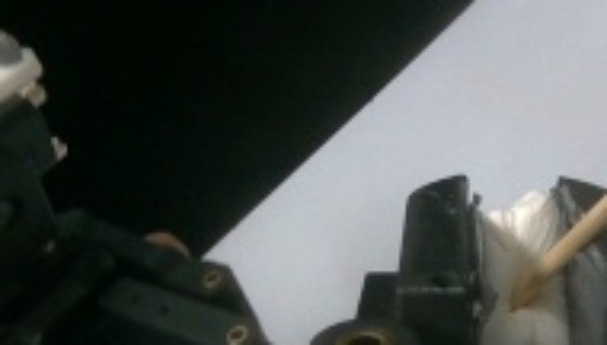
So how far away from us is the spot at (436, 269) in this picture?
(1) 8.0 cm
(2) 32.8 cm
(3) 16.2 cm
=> (1) 8.0 cm
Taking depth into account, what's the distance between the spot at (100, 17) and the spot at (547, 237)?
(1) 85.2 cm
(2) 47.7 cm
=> (1) 85.2 cm
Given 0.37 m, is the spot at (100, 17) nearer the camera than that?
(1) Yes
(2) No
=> (2) No
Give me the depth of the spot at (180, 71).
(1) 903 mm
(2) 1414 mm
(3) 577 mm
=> (1) 903 mm
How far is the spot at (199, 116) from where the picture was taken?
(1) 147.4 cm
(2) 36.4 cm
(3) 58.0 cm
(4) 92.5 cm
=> (4) 92.5 cm
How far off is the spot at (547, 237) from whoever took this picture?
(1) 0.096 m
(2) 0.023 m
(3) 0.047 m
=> (1) 0.096 m
